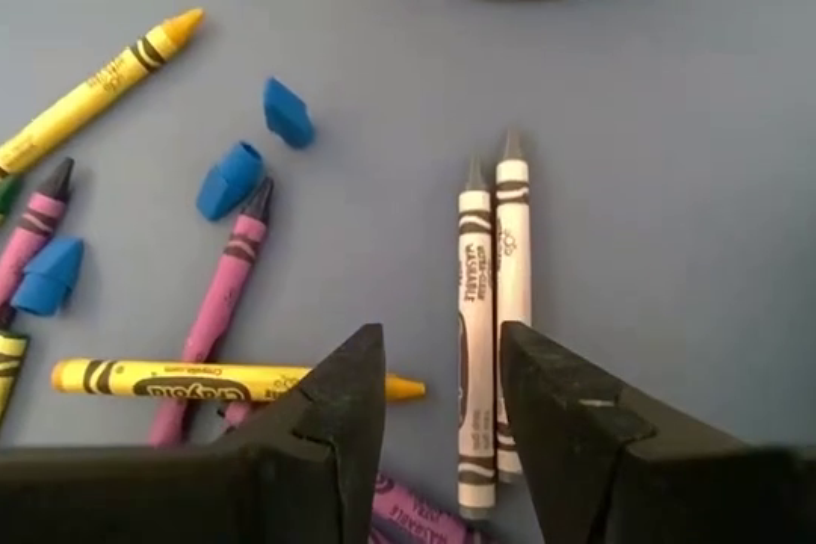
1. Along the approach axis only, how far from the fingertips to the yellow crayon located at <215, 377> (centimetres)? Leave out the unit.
1.5
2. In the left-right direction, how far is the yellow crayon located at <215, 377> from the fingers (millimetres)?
left: 57
